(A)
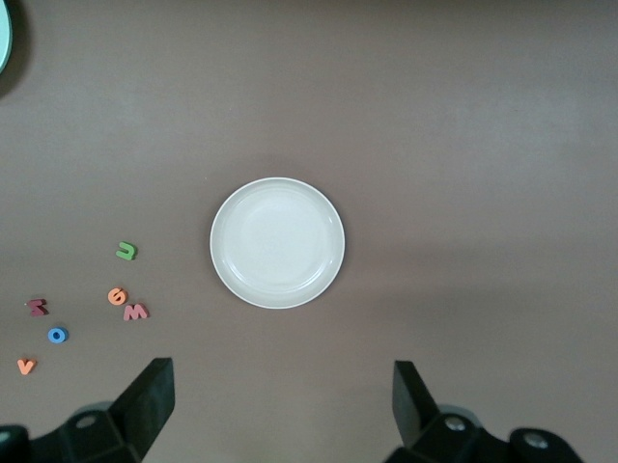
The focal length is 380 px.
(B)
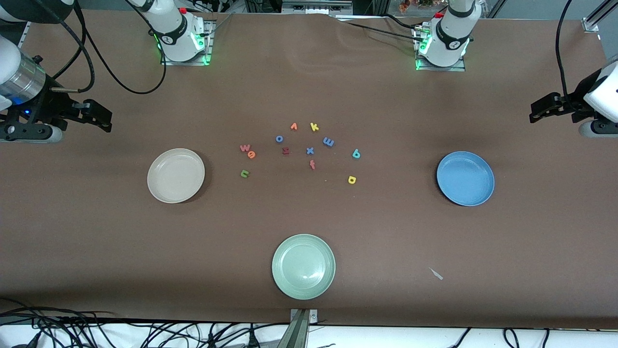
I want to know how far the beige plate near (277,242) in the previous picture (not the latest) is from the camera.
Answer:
572 mm
